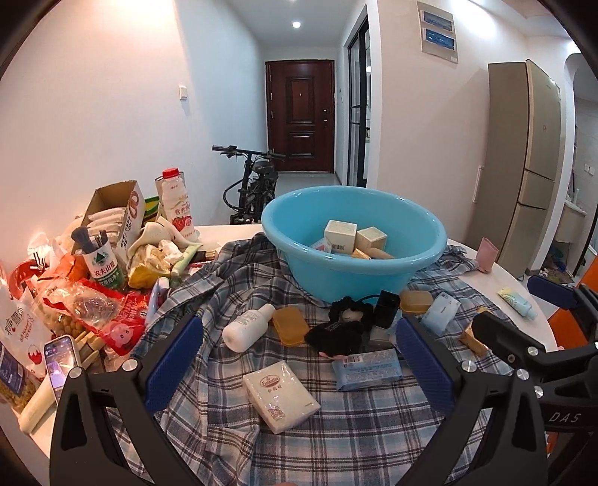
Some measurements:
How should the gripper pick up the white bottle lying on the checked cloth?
Grip it gently around the middle of its body so it doesn't roll away or get squashed.
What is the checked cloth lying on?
The checked cloth is spread over a white table.
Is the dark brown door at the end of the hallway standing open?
No, the door is closed.
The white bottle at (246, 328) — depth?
About 10.6 inches
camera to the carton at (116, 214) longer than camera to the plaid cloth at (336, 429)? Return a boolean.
True
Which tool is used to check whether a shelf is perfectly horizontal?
A spirit level
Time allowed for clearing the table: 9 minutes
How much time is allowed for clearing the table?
9 minutes
